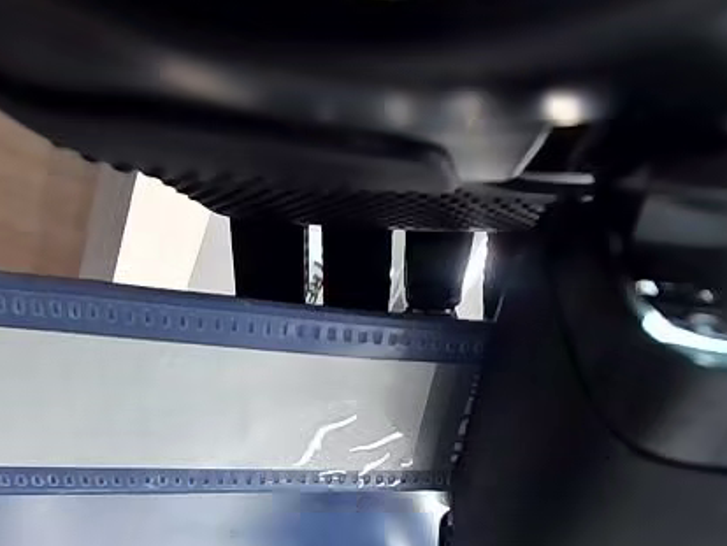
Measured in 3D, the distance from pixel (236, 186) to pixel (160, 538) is 3.8 inches.
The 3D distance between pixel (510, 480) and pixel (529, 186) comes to 1.4 inches.
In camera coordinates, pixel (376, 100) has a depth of 2.1 inches.
